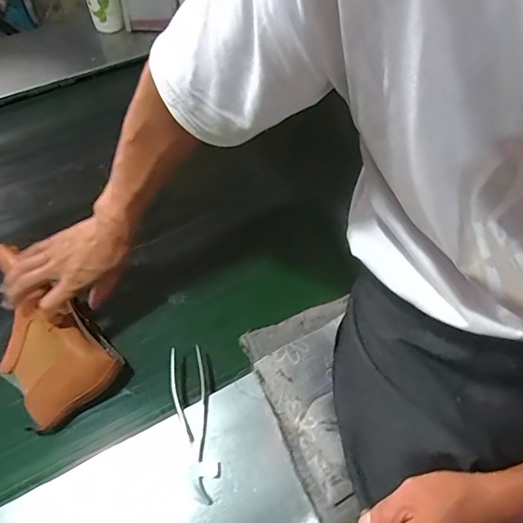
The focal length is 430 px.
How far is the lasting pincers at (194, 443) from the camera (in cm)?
57.1
